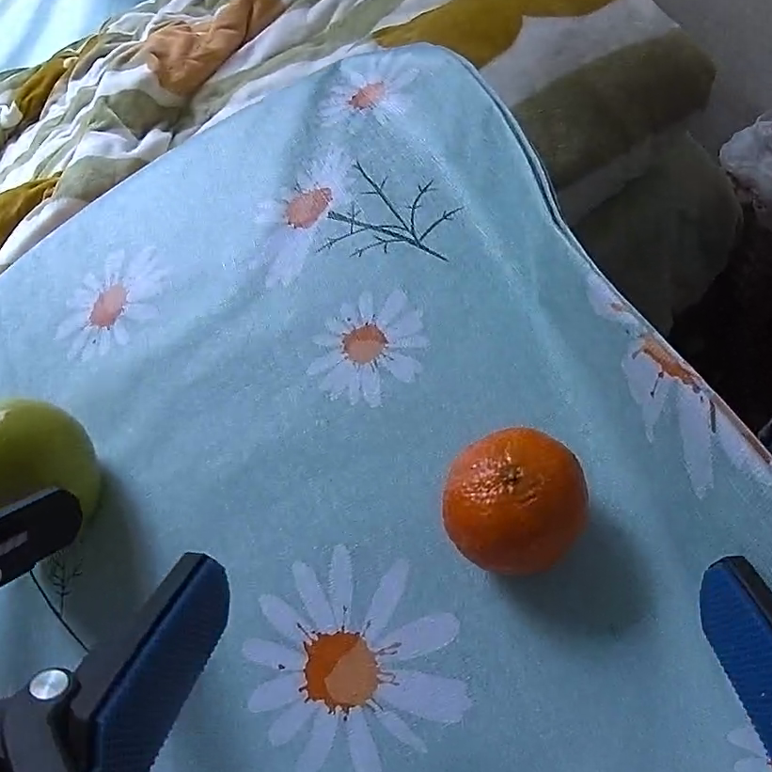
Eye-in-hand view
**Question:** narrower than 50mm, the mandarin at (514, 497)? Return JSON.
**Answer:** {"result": true}

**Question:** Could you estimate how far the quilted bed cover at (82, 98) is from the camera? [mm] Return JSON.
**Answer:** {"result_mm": 678}

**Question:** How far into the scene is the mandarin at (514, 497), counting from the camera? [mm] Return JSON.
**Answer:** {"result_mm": 129}

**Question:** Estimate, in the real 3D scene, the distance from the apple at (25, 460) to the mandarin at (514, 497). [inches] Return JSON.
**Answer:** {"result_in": 5.8}

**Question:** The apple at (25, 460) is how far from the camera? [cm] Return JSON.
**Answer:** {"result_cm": 14.2}

